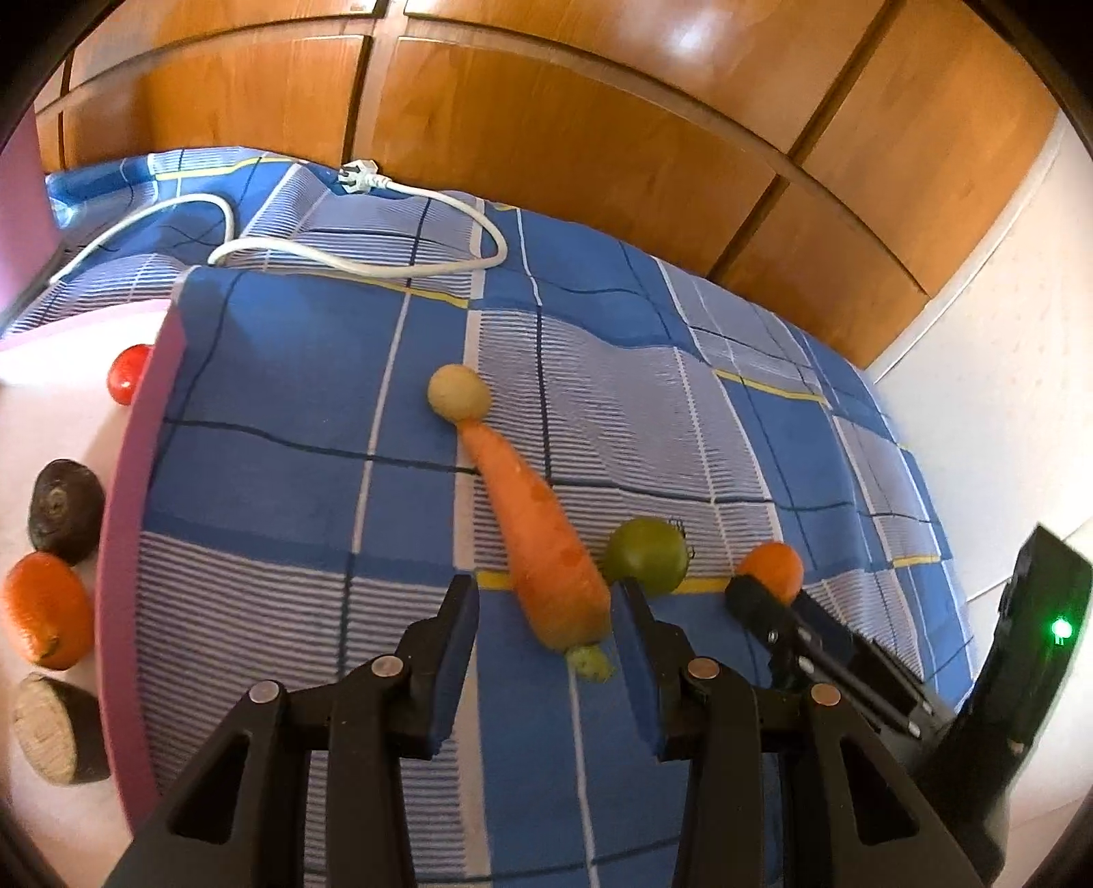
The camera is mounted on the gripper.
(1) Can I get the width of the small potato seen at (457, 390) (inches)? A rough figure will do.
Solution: Roughly 1 inch.
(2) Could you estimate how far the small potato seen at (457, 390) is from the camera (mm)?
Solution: It's about 168 millimetres away.
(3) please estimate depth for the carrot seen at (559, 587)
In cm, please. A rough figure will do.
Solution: About 13 centimetres from the camera.
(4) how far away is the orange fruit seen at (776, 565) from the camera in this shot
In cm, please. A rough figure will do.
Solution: Roughly 17 centimetres.
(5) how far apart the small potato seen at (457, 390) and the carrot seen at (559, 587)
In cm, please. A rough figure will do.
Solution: Approximately 9 centimetres.
